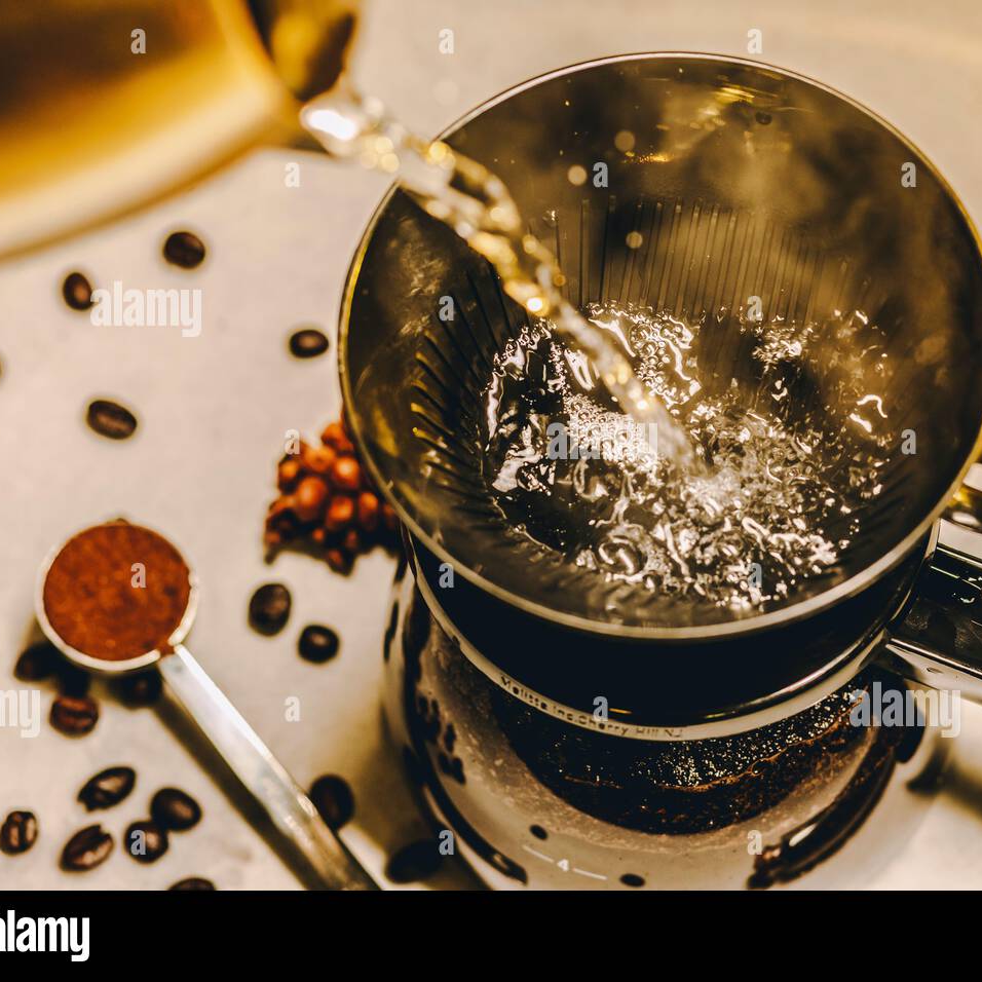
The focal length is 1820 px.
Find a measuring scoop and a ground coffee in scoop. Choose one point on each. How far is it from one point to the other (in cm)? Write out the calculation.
Measuring scoop: pixel (215, 719), depth ≈ 48.2 cm
Ground coffee in scoop: pixel (116, 592), depth ≈ 49.2 cm
Offset across the image ≈ 4.4 cm
Depth offset = 49.2 - 48.2 = 1.0 cm
Distance = sqrt(offset across the image^2 + depth offset^2) = sqrt(4.4^2 + 1.0^2) = 4.5 cm
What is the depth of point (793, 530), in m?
0.380
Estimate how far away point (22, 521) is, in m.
0.513
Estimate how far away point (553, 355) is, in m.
0.404
